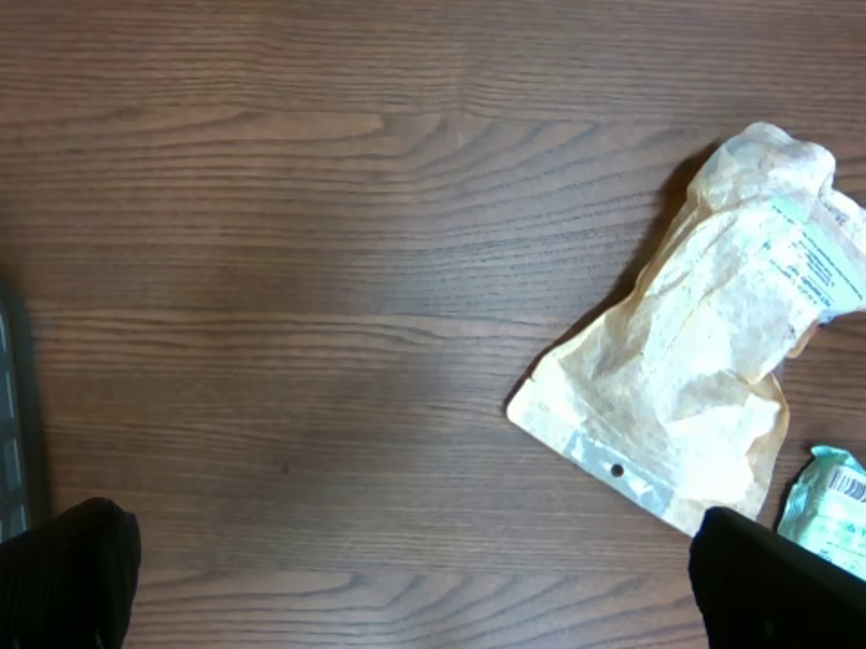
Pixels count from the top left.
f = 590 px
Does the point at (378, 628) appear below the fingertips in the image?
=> Yes.
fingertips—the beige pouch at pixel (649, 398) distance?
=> Around 27.3 cm to the beige pouch at pixel (649, 398).
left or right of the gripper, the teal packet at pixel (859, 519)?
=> Confirmed: right.
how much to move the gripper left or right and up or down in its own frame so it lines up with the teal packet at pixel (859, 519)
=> The alignment correction needed for the teal packet at pixel (859, 519) in the tool frame is 27.0 cm right and 18.6 cm down.
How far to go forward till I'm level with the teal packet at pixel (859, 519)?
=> 19.1 cm forward.
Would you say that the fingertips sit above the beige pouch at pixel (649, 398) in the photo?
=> No.
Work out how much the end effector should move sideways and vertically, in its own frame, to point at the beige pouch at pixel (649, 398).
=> In the end effector's frame, pointing the fingers straight at the beige pouch at pixel (649, 398) calls for a shift of 13.6 cm right and 11.1 cm down.
